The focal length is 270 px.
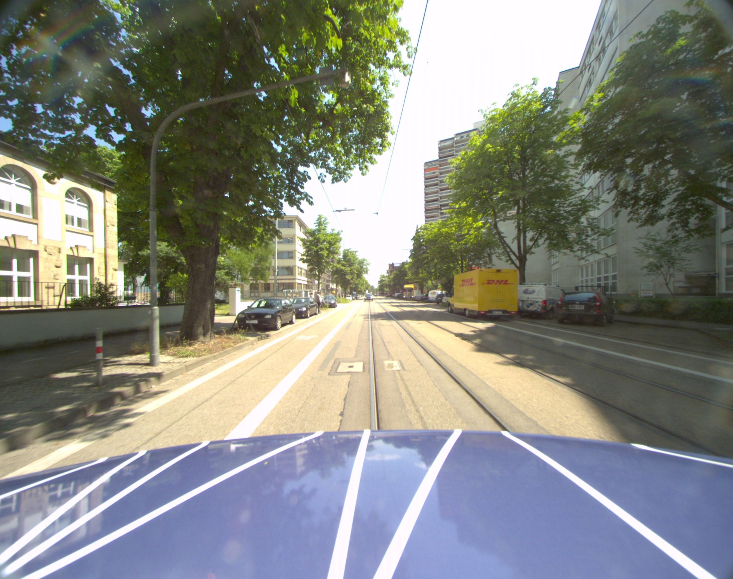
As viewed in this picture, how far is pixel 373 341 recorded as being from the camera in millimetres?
9221

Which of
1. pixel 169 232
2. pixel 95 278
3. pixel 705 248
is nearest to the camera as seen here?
pixel 169 232

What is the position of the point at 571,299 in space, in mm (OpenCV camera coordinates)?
(10354, 502, 13495)

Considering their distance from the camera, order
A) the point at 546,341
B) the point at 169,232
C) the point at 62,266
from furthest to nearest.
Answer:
the point at 62,266
the point at 546,341
the point at 169,232

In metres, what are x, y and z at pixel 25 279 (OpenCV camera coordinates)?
(-14.98, -0.44, 11.87)

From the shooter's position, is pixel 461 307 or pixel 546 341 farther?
pixel 461 307

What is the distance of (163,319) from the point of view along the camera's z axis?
11496mm

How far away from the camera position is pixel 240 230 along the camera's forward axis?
1239 centimetres

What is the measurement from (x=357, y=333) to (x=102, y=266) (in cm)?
1526

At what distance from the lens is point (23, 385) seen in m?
4.79

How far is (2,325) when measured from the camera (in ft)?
21.2

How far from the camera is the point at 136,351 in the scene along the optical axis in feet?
22.9

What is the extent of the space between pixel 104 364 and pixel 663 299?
87.4ft

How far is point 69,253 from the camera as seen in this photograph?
44.1 feet

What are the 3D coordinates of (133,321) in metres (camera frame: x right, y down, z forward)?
(-8.72, 1.21, 10.05)

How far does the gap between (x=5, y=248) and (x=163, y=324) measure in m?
6.90

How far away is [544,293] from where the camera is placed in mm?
14841

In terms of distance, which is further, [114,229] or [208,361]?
[114,229]

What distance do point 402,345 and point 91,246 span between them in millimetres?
17539

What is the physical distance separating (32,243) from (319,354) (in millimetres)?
14702

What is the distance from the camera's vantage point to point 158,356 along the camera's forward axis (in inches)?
245

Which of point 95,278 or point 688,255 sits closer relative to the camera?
point 95,278

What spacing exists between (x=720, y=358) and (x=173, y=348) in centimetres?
1392
